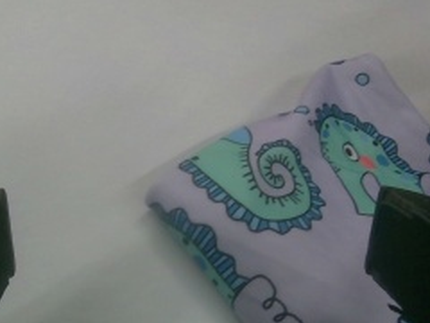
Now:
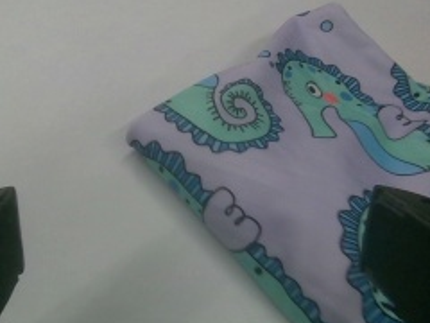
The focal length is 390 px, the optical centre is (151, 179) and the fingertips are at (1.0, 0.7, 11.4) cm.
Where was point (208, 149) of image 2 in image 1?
[244, 227]
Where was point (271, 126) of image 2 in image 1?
[311, 198]
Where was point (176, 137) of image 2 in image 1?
[207, 207]
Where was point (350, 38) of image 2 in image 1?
[387, 96]
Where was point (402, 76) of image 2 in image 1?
out of view
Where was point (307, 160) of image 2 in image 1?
[354, 244]
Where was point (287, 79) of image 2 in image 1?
[325, 140]
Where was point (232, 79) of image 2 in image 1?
[268, 139]
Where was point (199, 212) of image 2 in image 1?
[229, 298]
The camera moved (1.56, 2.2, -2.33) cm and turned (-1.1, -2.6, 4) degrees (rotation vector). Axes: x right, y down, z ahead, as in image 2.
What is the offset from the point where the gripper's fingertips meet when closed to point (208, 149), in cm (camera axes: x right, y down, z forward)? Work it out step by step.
Match in image 1: (244, 227)
Lens distortion: small
With the camera's turn undone = (244, 227) rotated by (1.1, 2.6, -4) degrees = (266, 213)
Parallax in y = 213 - 149 = 64 px
Pixels from centre = 213 - 179 = 34 px
Depth = (focal length * move down - pixels from centre * move ahead) / parallax = (390 * 2.2 - 34 * (-2.33)) / 64 = (858 - (-79.22)) / 64 = 937.22 / 64 = 14.6 cm
Right of the camera = (x - centre x) * depth / focal length = (208 - 151) * 14.6 / 390 = 2.1 cm
Down from the camera = (y - centre y) * depth / focal length = (149 - 179) * 14.6 / 390 = -1.1 cm
From the fingertips = (right, down, depth) - fingertips = (2.1, -1.1, 14.6) - (1.0, 0.7, 11.4) = (1.1, -1.8, 3.2) cm
Would closing now pinch that exact spot? no
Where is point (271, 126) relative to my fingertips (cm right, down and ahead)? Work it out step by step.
Match in image 1: (311, 198)
Lens distortion: small
With the camera's turn undone = (311, 198) rotated by (1.1, 2.6, -4) degrees = (333, 179)
Parallax in x = 333 - 271 = 62 px
Pixels from centre = 333 - 151 = 182 px
Depth = (focal length * move right - pixels from centre * move ahead) / parallax = (390 * 1.56 - 182 * (-2.33)) / 62 = (608.4 - (-424.06)) / 62 = 1032.46 / 62 = 16.7 cm
Right of the camera = (x - centre x) * depth / focal length = (271 - 151) * 16.7 / 390 = 5.1 cm
Down from the camera = (y - centre y) * depth / focal length = (126 - 179) * 16.7 / 390 = -2.3 cm
From the fingertips = (right, down, depth) - fingertips = (5.1, -2.3, 16.7) - (1.0, 0.7, 11.4) = (4.1, -3.0, 5.3) cm
Would closing now pinch that exact spot? no
